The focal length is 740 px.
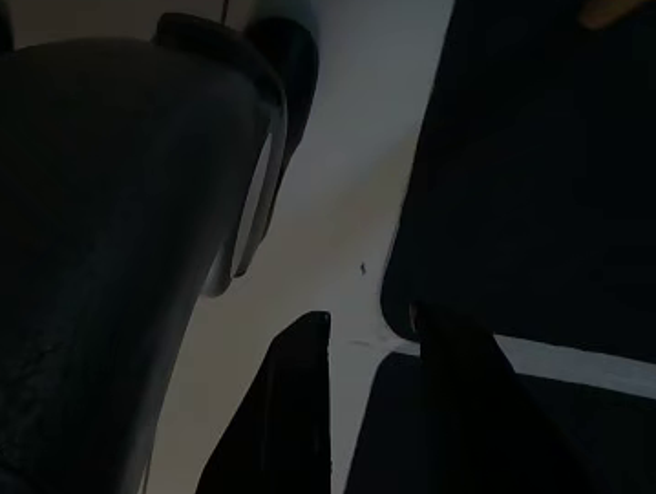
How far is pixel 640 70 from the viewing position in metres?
0.578

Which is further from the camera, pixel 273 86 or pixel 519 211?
pixel 519 211

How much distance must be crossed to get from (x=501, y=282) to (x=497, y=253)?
27mm

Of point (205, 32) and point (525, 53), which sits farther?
point (525, 53)

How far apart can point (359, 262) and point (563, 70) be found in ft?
0.749

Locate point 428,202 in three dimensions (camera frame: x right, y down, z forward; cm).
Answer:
(8.4, -3.8, 61.9)

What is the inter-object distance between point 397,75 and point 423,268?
0.166 metres

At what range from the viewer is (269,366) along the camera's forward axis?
0.090 m

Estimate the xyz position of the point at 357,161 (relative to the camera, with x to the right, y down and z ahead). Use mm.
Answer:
(24, -70, 608)

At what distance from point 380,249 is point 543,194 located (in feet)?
0.467

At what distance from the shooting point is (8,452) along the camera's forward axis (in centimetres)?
9.0

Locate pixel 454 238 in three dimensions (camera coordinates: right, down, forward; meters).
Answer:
(0.107, -0.007, 0.630)

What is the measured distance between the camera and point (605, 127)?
594mm

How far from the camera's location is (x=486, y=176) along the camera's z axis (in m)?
0.611

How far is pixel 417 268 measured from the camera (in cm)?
63.9

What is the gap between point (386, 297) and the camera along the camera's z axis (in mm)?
649

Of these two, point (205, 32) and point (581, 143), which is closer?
point (205, 32)

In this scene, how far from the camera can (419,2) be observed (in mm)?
562

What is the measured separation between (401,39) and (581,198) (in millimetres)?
201

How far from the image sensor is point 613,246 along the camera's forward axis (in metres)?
0.632

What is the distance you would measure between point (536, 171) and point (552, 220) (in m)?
0.046
